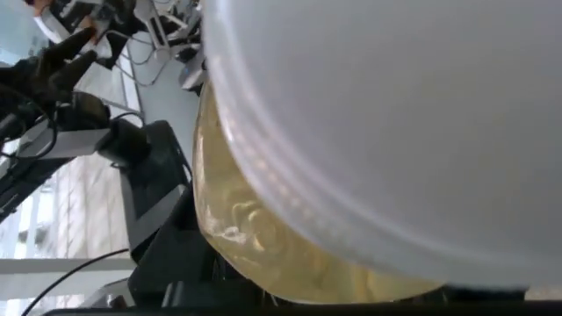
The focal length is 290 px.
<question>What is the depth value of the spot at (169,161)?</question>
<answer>54.2 cm</answer>
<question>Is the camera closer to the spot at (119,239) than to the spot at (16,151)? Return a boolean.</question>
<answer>false</answer>
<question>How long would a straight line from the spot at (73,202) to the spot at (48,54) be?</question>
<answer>285.4 cm</answer>
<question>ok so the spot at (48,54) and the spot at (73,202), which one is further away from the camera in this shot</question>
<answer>the spot at (73,202)</answer>
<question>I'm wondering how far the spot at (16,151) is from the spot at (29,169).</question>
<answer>3.4 cm</answer>
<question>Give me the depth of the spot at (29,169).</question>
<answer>46.7 cm</answer>
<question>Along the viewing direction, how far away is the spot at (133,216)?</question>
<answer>52.2 cm</answer>
